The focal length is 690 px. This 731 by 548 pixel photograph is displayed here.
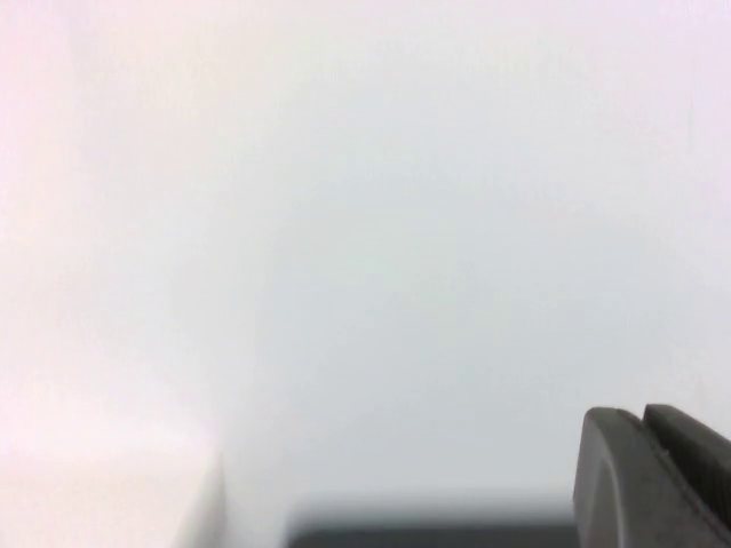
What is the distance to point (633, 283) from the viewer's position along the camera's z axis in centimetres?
62.0

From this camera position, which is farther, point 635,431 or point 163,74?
point 163,74

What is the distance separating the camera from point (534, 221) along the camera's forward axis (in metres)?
0.606

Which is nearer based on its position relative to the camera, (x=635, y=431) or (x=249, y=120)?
(x=635, y=431)

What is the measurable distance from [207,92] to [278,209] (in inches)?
4.40

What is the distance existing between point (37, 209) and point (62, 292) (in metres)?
0.075

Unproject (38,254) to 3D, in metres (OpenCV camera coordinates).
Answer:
(-0.287, -0.017, 0.617)

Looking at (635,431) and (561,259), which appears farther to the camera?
(561,259)

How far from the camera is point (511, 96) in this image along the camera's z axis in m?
0.580

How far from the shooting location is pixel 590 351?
63.7 cm

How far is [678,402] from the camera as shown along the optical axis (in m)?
0.646

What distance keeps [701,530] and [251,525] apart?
66.3cm

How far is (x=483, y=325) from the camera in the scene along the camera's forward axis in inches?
24.81

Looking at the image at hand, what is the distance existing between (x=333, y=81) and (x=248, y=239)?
0.503 ft

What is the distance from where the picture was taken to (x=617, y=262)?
61.6 cm

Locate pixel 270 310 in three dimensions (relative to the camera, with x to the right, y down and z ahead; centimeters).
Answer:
(-8.6, 3.3, 62.9)

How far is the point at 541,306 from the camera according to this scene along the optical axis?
0.625 meters

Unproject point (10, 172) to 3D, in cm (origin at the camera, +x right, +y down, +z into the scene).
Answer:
(-30.1, -8.6, 59.8)

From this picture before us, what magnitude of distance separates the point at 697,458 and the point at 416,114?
51.2cm

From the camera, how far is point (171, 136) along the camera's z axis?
23.12 inches

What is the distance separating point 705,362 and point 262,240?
415 millimetres
